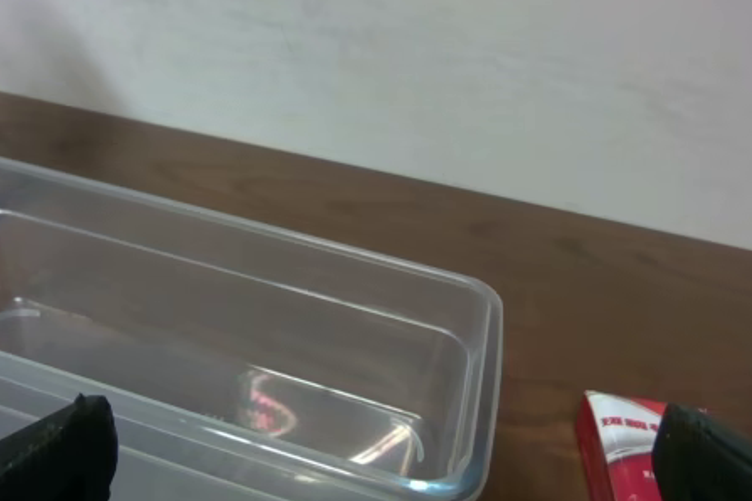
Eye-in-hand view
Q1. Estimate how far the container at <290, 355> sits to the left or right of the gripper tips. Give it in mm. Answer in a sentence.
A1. Seen from the wrist camera, the container at <290, 355> is offset from the fingertips by 60 mm to the left.

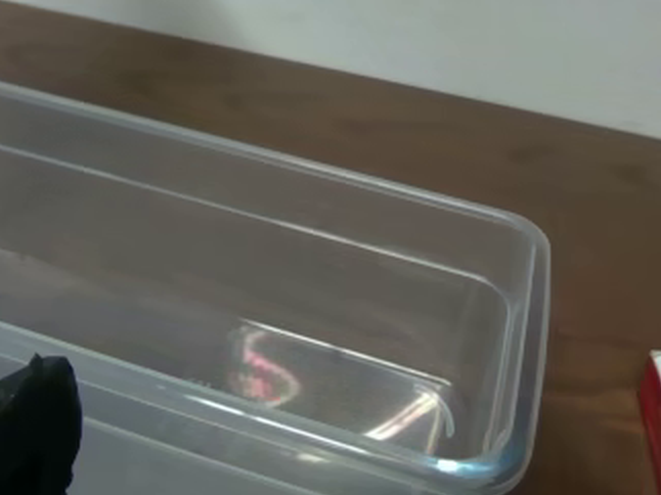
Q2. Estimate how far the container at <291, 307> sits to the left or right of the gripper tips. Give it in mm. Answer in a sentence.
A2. Seen from the wrist camera, the container at <291, 307> is offset from the fingertips by 61 mm to the left.

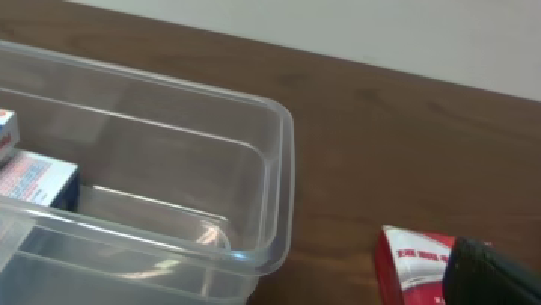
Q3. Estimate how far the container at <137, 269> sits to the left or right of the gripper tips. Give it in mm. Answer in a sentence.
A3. Seen from the wrist camera, the container at <137, 269> is offset from the fingertips by 29 mm to the left.

